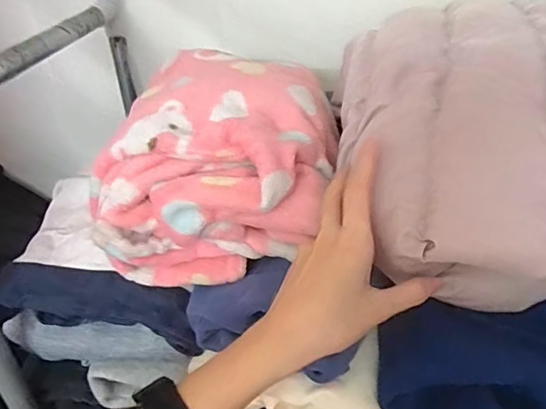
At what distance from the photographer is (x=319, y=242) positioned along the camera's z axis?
0.340 metres

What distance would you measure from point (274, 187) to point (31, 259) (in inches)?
10.89

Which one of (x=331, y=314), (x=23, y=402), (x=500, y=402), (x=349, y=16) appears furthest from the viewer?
(x=349, y=16)

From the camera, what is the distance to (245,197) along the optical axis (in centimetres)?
37.5

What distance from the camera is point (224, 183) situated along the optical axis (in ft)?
1.245

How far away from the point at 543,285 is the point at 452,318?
0.075m

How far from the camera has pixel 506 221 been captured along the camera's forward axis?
1.034 ft

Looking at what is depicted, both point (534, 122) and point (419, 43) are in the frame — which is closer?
point (534, 122)

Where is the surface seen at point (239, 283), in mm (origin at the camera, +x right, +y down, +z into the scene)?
(-28, 67, 437)

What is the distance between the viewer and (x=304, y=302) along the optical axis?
1.004 feet

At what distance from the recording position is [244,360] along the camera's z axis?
0.969 feet

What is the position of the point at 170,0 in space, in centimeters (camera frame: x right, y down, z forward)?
(-14.0, -27.8, 69.8)

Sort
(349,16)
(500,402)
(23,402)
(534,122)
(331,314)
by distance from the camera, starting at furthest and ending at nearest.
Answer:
(349,16), (23,402), (500,402), (534,122), (331,314)

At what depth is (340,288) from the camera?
0.310 m

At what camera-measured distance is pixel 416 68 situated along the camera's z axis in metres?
0.414

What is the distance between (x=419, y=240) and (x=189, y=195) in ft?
0.540

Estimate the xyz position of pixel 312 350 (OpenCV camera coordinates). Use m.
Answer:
(0.023, 0.084, 0.294)

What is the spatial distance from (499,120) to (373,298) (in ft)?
0.508

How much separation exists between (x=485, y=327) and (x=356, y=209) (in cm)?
17.5

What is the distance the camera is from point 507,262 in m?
0.310

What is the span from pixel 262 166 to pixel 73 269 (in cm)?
22.9

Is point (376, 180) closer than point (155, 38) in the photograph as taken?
Yes

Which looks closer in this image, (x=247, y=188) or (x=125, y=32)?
(x=247, y=188)
